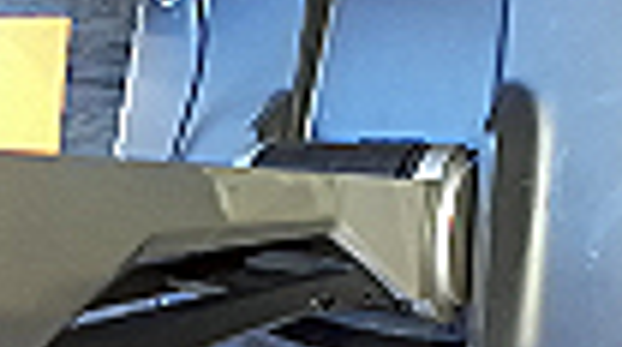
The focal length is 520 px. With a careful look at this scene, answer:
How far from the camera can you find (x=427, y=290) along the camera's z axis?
32.8 cm

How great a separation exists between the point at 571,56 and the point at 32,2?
1130 mm

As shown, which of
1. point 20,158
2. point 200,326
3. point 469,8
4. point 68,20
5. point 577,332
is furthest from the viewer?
point 68,20

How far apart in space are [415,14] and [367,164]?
0.20m

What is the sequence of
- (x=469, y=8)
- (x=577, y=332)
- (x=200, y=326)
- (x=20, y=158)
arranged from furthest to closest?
1. (x=469, y=8)
2. (x=577, y=332)
3. (x=200, y=326)
4. (x=20, y=158)

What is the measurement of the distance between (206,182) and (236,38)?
1.274ft

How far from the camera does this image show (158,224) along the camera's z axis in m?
0.17

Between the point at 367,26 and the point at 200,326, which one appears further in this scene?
the point at 367,26

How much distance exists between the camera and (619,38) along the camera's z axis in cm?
35.9

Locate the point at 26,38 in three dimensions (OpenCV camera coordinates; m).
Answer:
(-0.586, -0.278, 1.152)

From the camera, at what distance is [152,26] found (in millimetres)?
611

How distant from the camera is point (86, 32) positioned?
1074mm

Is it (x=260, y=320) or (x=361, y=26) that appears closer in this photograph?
(x=260, y=320)

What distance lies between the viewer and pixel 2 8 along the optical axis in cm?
121.7

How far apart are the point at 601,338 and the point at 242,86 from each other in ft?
1.27

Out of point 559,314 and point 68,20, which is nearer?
point 559,314

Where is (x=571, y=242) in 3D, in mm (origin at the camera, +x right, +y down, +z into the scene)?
(185, 49, 354)

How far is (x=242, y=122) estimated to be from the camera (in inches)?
20.86

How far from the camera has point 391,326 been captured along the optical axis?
0.44m

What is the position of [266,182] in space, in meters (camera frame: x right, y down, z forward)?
(-0.018, 0.004, 0.217)

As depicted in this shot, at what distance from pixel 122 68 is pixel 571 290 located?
35.51 inches

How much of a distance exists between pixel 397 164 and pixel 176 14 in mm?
360

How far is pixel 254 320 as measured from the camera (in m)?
0.22
